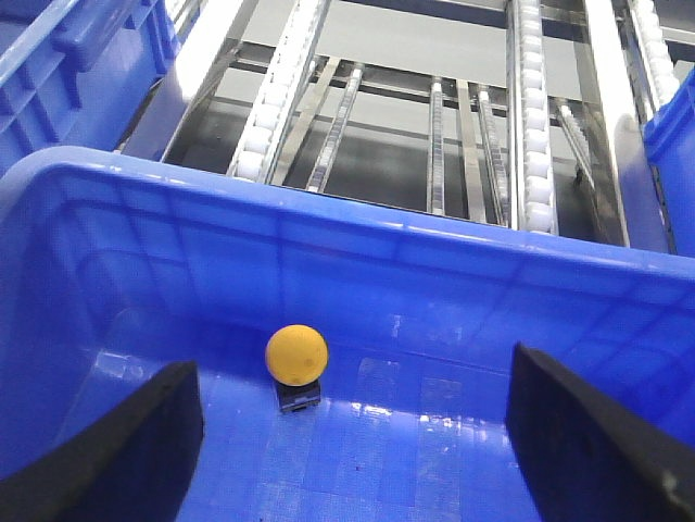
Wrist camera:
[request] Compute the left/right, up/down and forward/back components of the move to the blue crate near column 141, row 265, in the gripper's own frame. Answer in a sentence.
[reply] The hand-frame displacement from the fingertips to the blue crate near column 141, row 265 is 14.4 cm to the left, 6.9 cm down and 24.2 cm forward.
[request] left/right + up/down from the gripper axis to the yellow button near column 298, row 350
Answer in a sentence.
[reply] The gripper should go 3.3 cm to the left and 10.6 cm down.
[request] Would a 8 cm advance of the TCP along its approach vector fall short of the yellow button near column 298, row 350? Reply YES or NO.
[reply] YES.
